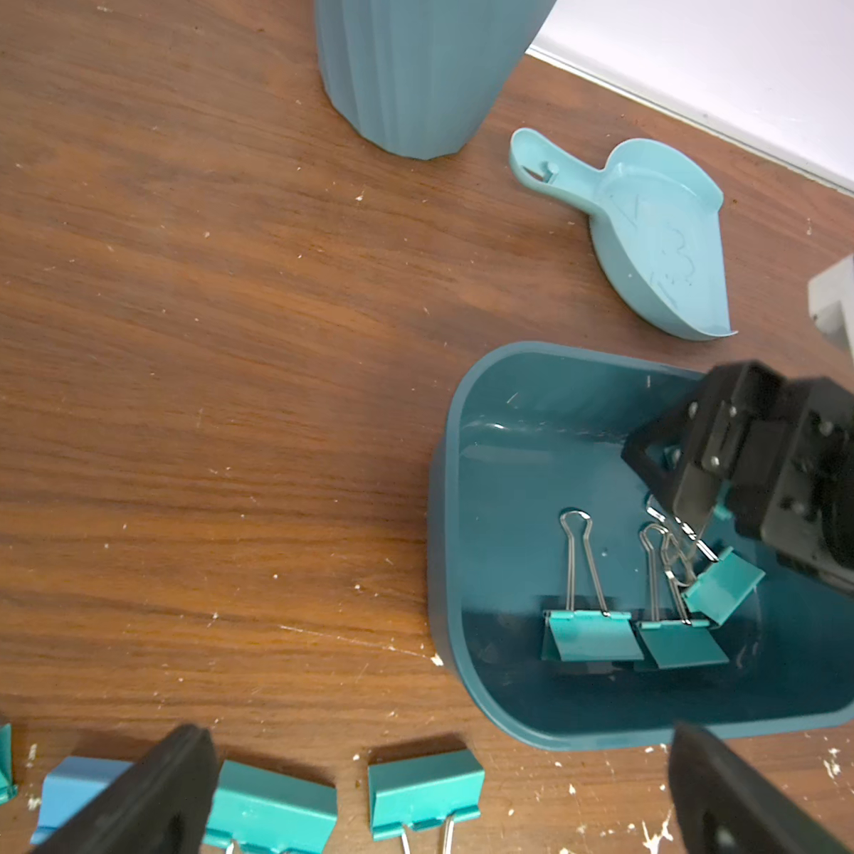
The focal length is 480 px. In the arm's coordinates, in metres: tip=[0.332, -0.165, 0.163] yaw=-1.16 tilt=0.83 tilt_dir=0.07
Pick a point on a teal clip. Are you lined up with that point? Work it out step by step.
Teal clip: pixel (422, 793)
Spot straight below the gripper: (326, 660)
Error right in the picture ≈ 0.043 m
Error up in the picture ≈ -0.052 m
Picture right, in the arm's axes = (cos(yaw), sin(yaw)) = (cos(-1.16), sin(-1.16)) = (0.399, -0.917)
Picture up, in the arm's axes = (-sin(yaw), cos(yaw)) = (0.917, 0.399)
Move = error right × picture right + error up × picture up = 0.043 × (0.399, -0.917) + (-0.052) × (0.917, 0.399) = (-0.031, -0.060) m
New position = tip + move = (0.332, -0.165) + (-0.031, -0.060) = (0.301, -0.225) m
Length of the move = √((-0.031)² + (-0.060)²) = 0.068 m
Lined up (within 0.02 m)? 0.068 ≥ 0.02, so no
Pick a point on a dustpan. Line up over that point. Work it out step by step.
Dustpan: pixel (650, 200)
Spot straight below the gripper: (326, 660)
Error right in the picture ≈ 0.226 m
Error up in the picture ≈ 0.305 m
Picture right, in the arm's axes = (cos(yaw), sin(yaw)) = (cos(-1.16), sin(-1.16)) = (0.399, -0.917)
Picture up, in the arm's axes = (-sin(yaw), cos(yaw)) = (0.917, 0.399)
Move = error right × picture right + error up × picture up = 0.226 × (0.399, -0.917) + 0.305 × (0.917, 0.399) = (0.370, -0.086) m
New position = tip + move = (0.332, -0.165) + (0.370, -0.086) = (0.702, -0.251) m
Length of the move = √(0.370² + (-0.086)²) = 0.380 m
Lined up before the move (within 0.02 m)? 0.380 ≥ 0.02, so no
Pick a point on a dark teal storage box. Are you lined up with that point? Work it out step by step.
Dark teal storage box: pixel (545, 410)
Spot straight below the gripper: (326, 660)
Error right in the picture ≈ 0.115 m
Error up in the picture ≈ 0.124 m
Picture right, in the arm's axes = (cos(yaw), sin(yaw)) = (cos(-1.16), sin(-1.16)) = (0.399, -0.917)
Picture up, in the arm's axes = (-sin(yaw), cos(yaw)) = (0.917, 0.399)
Move = error right × picture right + error up × picture up = 0.115 × (0.399, -0.917) + 0.124 × (0.917, 0.399) = (0.160, -0.056) m
New position = tip + move = (0.332, -0.165) + (0.160, -0.056) = (0.492, -0.221) m
Length of the move = √(0.160² + (-0.056)²) = 0.170 m
Lined up (within 0.02 m)? 0.170 ≥ 0.02, so no
